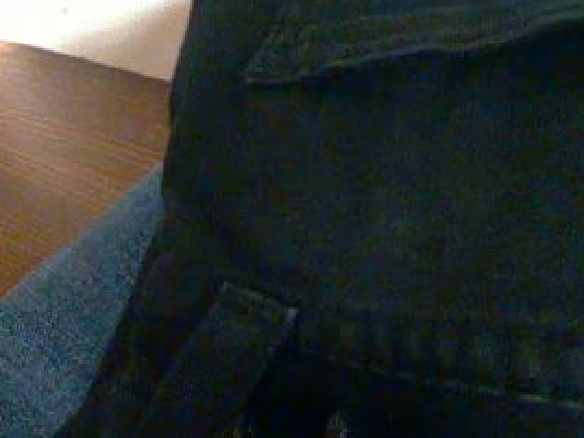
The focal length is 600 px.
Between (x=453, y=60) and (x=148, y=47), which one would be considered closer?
(x=453, y=60)

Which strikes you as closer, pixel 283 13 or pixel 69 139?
pixel 283 13

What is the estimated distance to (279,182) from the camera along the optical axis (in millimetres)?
97

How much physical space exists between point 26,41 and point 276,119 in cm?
26.2

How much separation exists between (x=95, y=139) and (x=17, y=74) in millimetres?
71

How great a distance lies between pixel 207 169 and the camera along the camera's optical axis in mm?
103

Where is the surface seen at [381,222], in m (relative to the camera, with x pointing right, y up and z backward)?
(0.013, -0.001, -0.089)

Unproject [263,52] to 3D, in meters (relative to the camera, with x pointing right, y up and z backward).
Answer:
(-0.005, 0.029, -0.105)

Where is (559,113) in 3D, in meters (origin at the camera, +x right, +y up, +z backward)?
(0.038, 0.015, -0.085)

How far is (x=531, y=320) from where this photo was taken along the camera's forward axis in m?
0.08

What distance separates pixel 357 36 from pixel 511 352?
0.06 metres

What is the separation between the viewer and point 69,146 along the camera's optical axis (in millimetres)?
262

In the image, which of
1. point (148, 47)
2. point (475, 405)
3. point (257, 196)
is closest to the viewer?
point (475, 405)

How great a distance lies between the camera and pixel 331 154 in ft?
0.31

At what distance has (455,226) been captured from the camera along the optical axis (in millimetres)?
85

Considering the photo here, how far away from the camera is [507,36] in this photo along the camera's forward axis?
89 mm

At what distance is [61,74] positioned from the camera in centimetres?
29.4

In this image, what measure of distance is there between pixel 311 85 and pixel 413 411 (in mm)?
53

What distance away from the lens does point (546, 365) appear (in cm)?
7.5

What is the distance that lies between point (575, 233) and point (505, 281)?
0.01 metres

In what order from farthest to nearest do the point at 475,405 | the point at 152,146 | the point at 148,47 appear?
1. the point at 148,47
2. the point at 152,146
3. the point at 475,405

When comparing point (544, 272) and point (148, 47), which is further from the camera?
point (148, 47)

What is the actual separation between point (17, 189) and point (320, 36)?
0.19 meters
